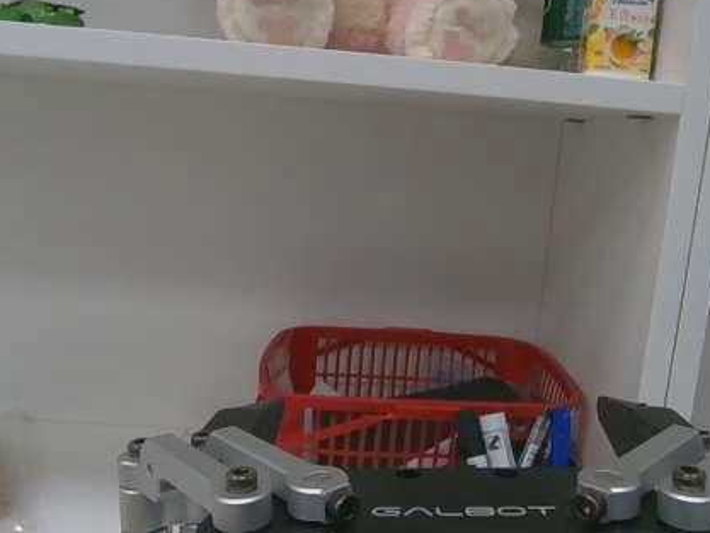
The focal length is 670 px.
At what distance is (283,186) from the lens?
631mm

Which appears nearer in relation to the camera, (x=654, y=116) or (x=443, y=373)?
(x=654, y=116)

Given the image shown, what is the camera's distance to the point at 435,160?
2.059ft

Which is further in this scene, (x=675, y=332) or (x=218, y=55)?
(x=675, y=332)

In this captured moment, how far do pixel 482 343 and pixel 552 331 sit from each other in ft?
0.234

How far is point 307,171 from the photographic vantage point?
62.8cm

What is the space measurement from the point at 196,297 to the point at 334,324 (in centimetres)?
13.3

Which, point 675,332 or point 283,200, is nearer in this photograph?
point 675,332

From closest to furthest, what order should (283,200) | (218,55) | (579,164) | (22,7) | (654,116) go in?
(218,55)
(654,116)
(22,7)
(579,164)
(283,200)

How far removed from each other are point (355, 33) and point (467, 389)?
33.5 cm

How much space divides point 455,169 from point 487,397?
21.3 cm

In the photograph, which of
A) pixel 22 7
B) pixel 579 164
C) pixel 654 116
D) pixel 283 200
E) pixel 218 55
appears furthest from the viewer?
pixel 283 200

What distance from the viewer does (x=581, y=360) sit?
532mm

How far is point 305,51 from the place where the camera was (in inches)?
14.97

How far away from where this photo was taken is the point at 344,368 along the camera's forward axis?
655 mm

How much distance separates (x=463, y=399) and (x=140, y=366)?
312mm

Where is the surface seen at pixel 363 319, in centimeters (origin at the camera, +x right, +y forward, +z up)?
(0.9, 65.7, -5.1)

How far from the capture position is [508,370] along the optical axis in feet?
2.109

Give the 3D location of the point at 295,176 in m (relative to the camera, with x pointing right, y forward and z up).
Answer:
(-0.055, 0.630, 0.084)

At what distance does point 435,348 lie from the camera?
0.655 metres

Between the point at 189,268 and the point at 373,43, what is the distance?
11.27 inches

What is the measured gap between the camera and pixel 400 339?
65.2cm

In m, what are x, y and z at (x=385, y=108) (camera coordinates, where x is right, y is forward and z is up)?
(0.029, 0.617, 0.146)
